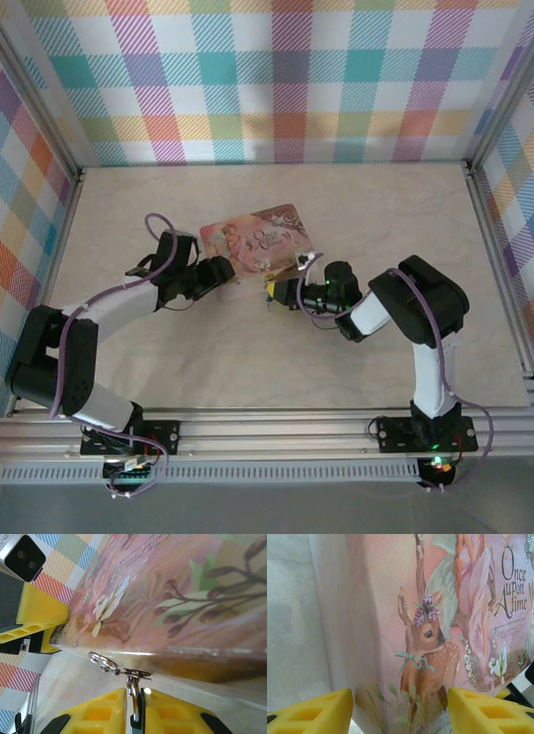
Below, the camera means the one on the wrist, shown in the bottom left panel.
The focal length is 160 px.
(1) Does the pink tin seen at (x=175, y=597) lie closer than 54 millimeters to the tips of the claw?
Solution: no
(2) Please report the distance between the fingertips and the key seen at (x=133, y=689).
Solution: About 0.5 inches straight-line.
